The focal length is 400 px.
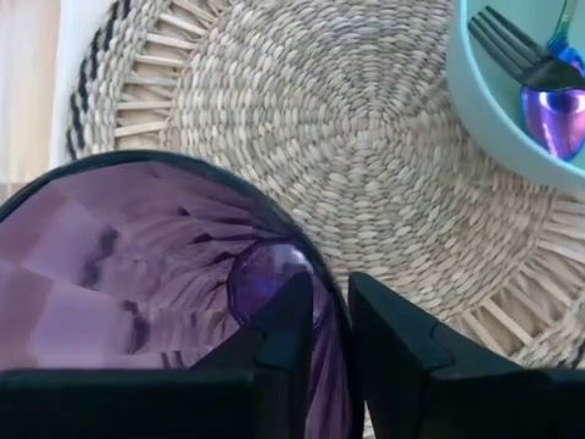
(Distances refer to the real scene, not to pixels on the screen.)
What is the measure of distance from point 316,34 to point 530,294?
0.216m

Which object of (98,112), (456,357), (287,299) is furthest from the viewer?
(98,112)

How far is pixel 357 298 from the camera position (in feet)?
0.303

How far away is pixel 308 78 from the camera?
0.866ft

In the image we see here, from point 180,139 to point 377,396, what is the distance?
217 mm

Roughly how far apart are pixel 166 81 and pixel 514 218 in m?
0.241

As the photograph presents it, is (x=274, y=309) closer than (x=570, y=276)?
Yes

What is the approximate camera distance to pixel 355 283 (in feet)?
0.317

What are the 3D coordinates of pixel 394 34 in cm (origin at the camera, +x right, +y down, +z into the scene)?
(6.9, -12.6, 26.8)

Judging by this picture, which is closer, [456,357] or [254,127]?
[456,357]

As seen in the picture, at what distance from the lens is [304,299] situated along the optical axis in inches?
3.39

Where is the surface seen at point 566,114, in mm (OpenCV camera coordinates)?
(153, -59, 218)

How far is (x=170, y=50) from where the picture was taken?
269 mm

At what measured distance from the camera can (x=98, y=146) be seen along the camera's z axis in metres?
0.256

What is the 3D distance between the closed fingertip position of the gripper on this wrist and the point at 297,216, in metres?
0.141

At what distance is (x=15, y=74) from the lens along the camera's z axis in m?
0.272

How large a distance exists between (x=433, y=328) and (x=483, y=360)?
0.012 meters

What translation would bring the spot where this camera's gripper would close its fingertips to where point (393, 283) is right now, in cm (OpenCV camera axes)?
(5.0, 1.9, 13.0)

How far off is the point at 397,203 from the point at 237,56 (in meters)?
0.144

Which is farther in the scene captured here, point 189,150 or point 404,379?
point 189,150

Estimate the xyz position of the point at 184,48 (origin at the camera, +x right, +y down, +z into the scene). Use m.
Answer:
(-0.073, -0.116, 0.268)

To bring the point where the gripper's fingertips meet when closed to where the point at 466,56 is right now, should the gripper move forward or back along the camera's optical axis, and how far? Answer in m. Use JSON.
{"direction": "forward", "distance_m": 0.070}

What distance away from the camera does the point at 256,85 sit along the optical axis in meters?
0.262

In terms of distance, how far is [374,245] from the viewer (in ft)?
0.798

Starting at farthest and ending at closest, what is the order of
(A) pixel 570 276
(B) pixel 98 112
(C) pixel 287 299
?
1. (B) pixel 98 112
2. (A) pixel 570 276
3. (C) pixel 287 299

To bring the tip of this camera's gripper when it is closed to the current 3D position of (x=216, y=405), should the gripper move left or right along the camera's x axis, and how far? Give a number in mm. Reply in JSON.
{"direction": "left", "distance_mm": 18}

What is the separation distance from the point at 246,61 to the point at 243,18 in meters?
0.032
